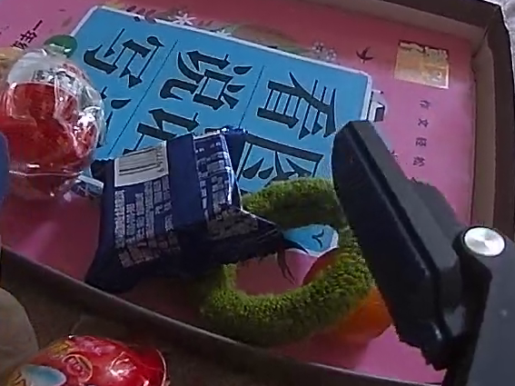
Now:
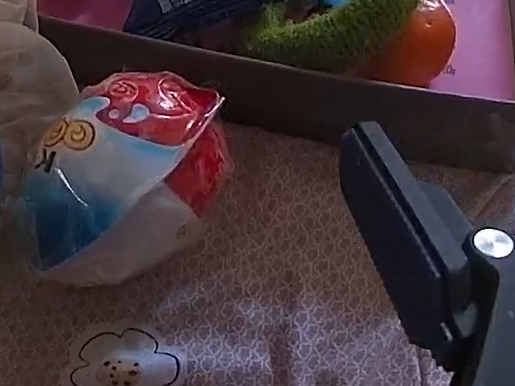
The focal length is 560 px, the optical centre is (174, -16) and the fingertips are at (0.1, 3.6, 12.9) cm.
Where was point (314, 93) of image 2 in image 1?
[259, 359]
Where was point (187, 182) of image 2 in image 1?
out of view
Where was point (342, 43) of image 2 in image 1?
[289, 332]
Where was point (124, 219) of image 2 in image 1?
out of view
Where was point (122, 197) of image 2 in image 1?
out of view
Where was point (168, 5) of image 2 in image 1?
[129, 262]
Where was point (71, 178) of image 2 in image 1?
out of view
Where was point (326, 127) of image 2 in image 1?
[266, 377]
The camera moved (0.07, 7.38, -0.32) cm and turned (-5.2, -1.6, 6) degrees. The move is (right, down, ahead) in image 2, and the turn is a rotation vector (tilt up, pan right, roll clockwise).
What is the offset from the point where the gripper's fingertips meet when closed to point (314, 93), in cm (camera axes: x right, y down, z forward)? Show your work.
In image 1: (259, 359)
Lens distortion: too large to triangulate
Depth ≈ 16.8 cm
Right of the camera ≈ 4.4 cm
Down from the camera ≈ 3.4 cm
From the fingertips = (right, down, depth) − fingertips = (4.4, 3.4, 16.8) − (0.1, 3.6, 12.9) = (4.3, -0.2, 3.9) cm
If I closed now, would that point be between the fingertips? no
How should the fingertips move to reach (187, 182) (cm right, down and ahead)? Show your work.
In image 1: out of view, so can't triangulate
Depth ≈ 13.7 cm
Right of the camera ≈ 0.3 cm
Down from the camera ≈ 5.1 cm
From the fingertips = (right, down, depth) − fingertips = (0.3, 5.1, 13.7) − (0.1, 3.6, 12.9) = (0.2, 1.5, 0.8) cm
If I closed now, would that point be between the fingertips? maybe
